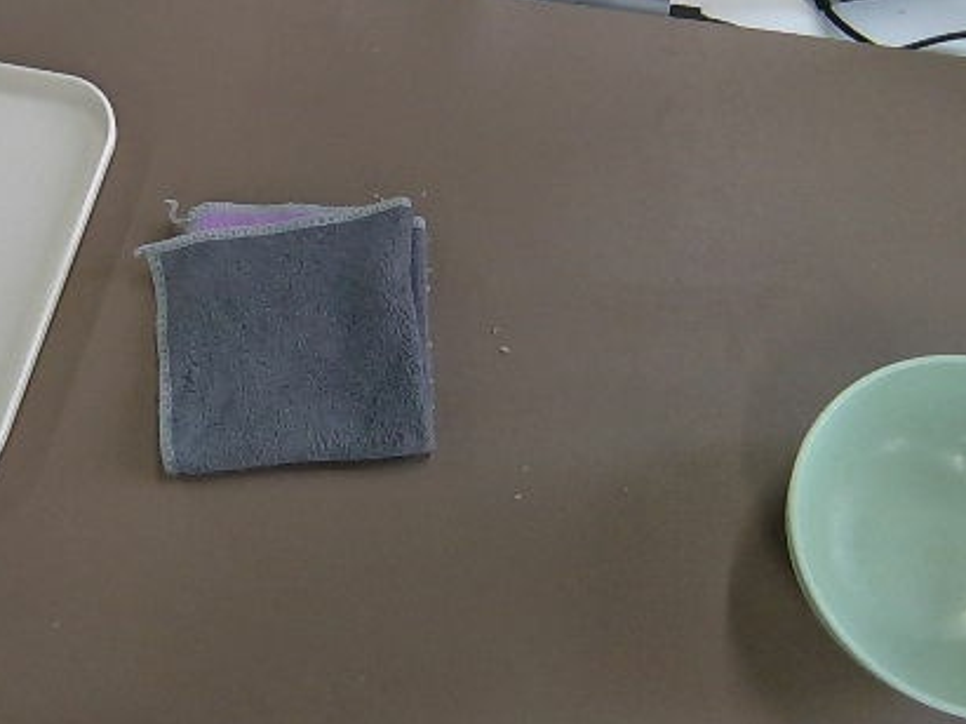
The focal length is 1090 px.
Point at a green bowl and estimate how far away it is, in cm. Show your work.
Pixel: (953, 497)
Edges: (951, 356), (951, 713)
Apparent size = 713 - 356 = 357 px
True size ≈ 13.2 cm
Distance = focal length × true size / apparent size = 1090 × 13.2 / 357 = 40.3 cm
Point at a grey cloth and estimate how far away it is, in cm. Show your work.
Pixel: (294, 349)
Edges: (159, 342), (426, 320)
Apparent size = √((426 - 159)² + (342 - 320)²) = 268 px
True size ≈ 12.4 cm
Distance = focal length × true size / apparent size = 1090 × 12.4 / 268 = 50.4 cm
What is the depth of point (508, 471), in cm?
47.9
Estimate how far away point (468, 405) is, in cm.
49.1
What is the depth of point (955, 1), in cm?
65.4
